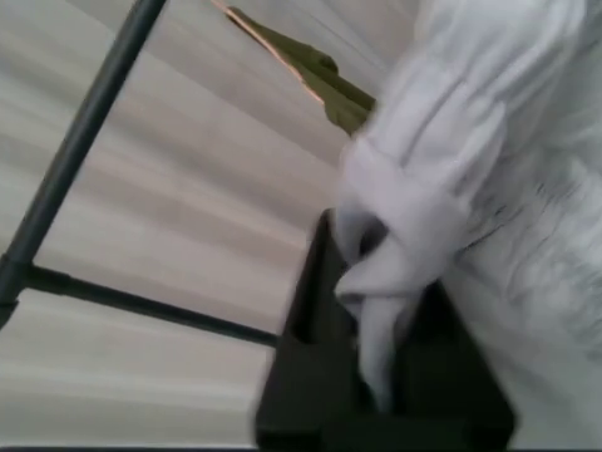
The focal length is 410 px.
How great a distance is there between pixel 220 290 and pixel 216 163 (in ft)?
1.327

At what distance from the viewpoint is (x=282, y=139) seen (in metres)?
1.225

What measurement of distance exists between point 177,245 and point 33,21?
607 mm

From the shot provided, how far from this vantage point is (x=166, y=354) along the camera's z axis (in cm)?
122.4

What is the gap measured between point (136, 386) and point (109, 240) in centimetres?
44.7

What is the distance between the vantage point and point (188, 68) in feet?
3.419

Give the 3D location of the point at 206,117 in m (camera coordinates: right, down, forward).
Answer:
(-0.256, -0.292, 1.104)

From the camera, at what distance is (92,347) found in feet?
3.575

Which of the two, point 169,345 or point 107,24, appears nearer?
point 107,24

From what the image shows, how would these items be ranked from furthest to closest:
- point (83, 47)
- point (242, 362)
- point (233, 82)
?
point (242, 362)
point (233, 82)
point (83, 47)

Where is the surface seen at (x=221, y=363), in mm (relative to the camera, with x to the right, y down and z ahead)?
(-263, 453, 1339)

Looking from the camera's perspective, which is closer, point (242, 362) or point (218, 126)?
point (218, 126)

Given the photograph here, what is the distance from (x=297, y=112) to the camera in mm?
1224

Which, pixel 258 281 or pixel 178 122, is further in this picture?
pixel 258 281

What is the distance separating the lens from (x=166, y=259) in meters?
1.168

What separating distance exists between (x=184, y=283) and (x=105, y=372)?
0.313 m

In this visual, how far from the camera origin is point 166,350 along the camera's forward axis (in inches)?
48.03

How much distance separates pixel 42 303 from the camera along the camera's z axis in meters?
0.987

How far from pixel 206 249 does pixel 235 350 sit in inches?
14.53

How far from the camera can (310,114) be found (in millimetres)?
1247

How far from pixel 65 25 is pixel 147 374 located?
921 mm

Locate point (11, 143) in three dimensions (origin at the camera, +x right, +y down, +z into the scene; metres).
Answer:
(-0.597, -0.170, 0.857)

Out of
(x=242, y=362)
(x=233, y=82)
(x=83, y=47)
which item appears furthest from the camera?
(x=242, y=362)
